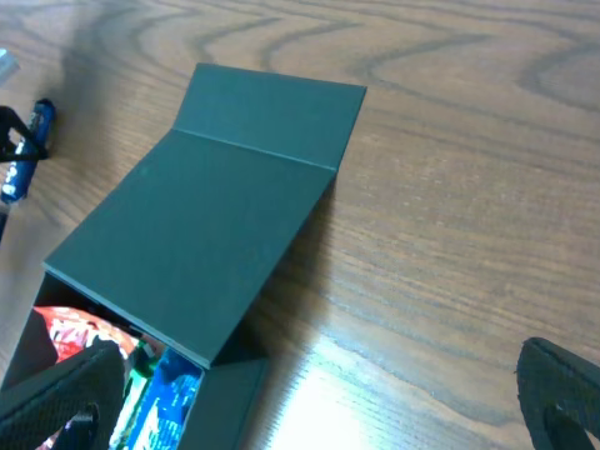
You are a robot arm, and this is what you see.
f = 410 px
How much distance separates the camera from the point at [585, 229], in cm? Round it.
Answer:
26cm
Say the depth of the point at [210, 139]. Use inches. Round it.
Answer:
16in
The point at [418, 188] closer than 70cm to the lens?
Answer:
yep
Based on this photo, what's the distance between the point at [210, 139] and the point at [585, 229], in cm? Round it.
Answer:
33cm
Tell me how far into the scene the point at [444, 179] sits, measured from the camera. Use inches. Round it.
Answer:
12in
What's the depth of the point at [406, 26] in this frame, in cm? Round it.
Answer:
34cm
